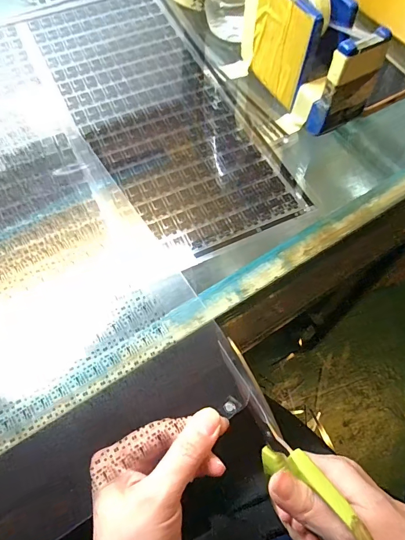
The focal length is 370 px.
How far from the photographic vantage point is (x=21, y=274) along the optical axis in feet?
0.922

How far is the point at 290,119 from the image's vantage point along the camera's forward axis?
0.365 metres

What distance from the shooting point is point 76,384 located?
0.237 meters

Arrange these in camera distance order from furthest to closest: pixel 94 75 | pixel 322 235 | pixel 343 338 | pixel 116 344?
pixel 343 338
pixel 94 75
pixel 322 235
pixel 116 344

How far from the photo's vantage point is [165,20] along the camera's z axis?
442mm

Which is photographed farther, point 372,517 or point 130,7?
point 130,7

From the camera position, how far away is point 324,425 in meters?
0.961

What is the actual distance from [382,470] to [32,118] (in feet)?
3.483

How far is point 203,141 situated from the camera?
35.1 cm

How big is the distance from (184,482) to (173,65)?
1.272ft

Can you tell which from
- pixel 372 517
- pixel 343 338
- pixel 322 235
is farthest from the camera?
pixel 343 338

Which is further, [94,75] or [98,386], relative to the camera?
[94,75]

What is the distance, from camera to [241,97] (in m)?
0.384

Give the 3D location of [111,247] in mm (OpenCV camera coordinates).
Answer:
(-70, -15, 293)

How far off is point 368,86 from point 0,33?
37.1cm

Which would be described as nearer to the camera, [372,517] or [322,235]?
[372,517]

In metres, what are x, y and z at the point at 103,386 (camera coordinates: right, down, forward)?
(-0.064, 0.077, 0.236)

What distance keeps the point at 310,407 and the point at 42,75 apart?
37.16 inches

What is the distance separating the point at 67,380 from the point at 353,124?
21.68 inches

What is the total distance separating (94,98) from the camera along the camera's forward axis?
0.379 m

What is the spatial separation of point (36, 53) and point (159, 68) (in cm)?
12.4

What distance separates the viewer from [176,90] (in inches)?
15.32

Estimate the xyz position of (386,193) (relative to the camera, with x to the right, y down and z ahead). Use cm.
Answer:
(16.2, -6.6, 33.2)
